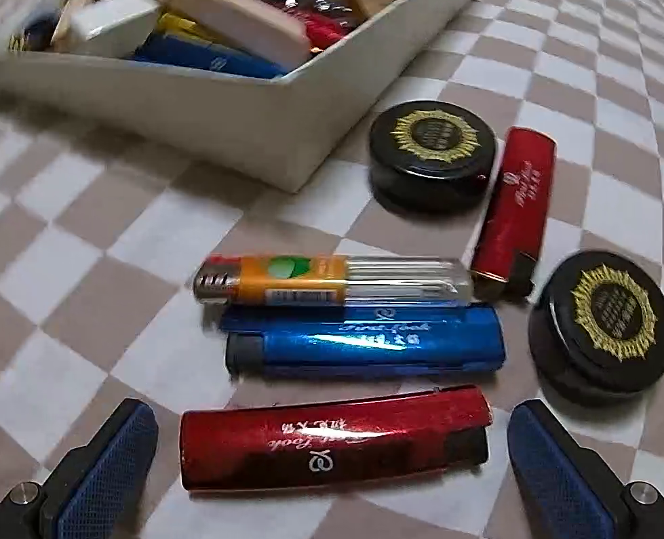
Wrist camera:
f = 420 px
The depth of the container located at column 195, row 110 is 6 in.
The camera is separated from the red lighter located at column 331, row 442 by 4 in.
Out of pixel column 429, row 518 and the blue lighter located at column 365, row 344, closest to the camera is pixel column 429, row 518.
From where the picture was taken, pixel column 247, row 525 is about 4 in away.
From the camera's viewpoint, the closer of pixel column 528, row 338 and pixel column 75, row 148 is pixel column 528, row 338.
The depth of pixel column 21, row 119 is 8 in.
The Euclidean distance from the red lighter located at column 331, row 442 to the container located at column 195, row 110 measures 5 in.
